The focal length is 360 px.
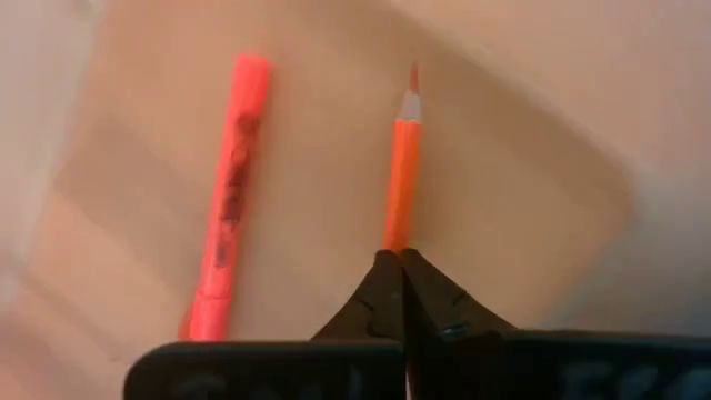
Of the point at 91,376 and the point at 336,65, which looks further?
the point at 91,376

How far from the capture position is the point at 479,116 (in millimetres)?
100

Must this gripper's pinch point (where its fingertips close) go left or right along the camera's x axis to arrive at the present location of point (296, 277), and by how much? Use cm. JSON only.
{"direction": "left", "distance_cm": 3.0}

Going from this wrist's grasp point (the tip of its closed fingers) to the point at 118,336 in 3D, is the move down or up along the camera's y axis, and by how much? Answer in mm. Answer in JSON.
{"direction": "down", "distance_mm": 32}

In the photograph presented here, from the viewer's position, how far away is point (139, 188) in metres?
0.116

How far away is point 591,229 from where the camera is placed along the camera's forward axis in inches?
4.21

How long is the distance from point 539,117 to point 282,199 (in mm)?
78

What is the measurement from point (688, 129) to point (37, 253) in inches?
8.24

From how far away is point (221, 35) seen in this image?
0.100 meters

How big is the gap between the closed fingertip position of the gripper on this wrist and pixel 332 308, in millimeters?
29

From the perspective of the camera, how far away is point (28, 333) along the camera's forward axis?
138 millimetres

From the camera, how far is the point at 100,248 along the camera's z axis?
0.405 ft

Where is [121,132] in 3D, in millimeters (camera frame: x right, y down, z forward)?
(-72, -22, 111)

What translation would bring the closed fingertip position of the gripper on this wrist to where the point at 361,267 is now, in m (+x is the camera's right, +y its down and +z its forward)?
(-0.008, 0.003, 0.008)

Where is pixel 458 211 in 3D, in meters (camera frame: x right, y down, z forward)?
(0.031, 0.003, 0.109)

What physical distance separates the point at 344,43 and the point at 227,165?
49 mm

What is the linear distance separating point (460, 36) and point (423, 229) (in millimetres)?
55

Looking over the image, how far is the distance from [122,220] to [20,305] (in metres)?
0.059

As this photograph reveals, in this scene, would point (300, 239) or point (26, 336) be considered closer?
point (300, 239)

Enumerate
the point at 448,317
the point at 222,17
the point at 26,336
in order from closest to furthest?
the point at 448,317, the point at 222,17, the point at 26,336

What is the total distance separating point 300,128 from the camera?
0.346 feet

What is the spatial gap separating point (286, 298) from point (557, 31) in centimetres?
11.3

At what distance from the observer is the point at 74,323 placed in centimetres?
13.4

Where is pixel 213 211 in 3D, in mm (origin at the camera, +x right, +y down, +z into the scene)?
(-45, 3, 113)

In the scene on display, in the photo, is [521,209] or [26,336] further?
[26,336]

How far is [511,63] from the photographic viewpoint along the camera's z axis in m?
0.096

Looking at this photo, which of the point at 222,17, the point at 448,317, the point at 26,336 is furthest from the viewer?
the point at 26,336
